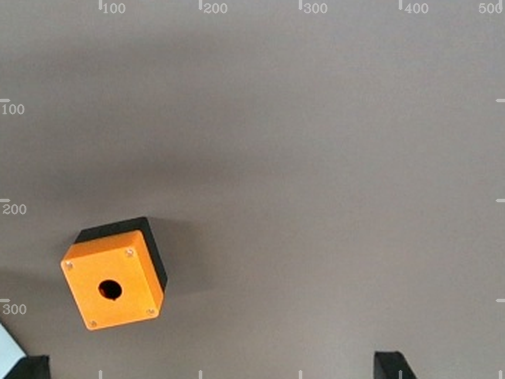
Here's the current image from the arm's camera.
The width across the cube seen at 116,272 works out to 3.5 in.
